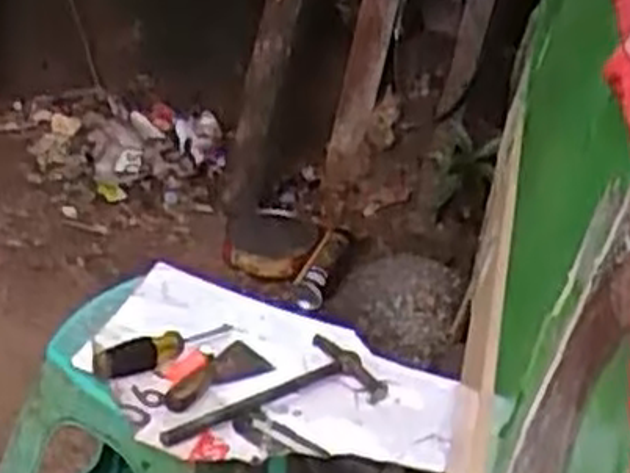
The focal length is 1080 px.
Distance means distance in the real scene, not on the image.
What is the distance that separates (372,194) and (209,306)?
105.1 centimetres

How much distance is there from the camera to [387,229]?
2.213 m

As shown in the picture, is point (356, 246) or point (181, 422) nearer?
point (181, 422)

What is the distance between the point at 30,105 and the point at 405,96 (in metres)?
0.854

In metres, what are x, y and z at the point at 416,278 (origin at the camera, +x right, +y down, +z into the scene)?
(0.176, 0.072, 1.954)

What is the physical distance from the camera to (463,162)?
2100mm

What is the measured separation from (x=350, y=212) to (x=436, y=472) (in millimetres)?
1257

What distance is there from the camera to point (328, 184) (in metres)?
2.328

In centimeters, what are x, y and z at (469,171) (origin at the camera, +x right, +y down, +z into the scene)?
(29.2, -12.5, 210.3)

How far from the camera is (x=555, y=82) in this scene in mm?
1406

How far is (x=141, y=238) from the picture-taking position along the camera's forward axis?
2.185 metres

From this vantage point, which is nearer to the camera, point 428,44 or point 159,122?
point 428,44

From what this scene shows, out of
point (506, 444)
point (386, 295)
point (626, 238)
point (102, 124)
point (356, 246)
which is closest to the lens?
point (626, 238)

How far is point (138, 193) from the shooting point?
7.454 feet

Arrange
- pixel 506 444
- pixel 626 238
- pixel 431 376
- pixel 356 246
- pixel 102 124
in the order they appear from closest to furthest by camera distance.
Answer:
1. pixel 626 238
2. pixel 506 444
3. pixel 431 376
4. pixel 356 246
5. pixel 102 124

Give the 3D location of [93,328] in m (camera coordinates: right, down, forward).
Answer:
(-0.241, 0.100, 1.175)

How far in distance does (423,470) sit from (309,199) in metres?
1.312

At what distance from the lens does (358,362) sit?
3.946 ft

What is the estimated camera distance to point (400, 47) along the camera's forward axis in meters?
2.211

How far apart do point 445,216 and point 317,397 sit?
3.422 feet

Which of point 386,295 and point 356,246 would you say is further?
point 356,246

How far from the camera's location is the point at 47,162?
7.560ft

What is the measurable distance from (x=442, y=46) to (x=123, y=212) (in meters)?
0.724
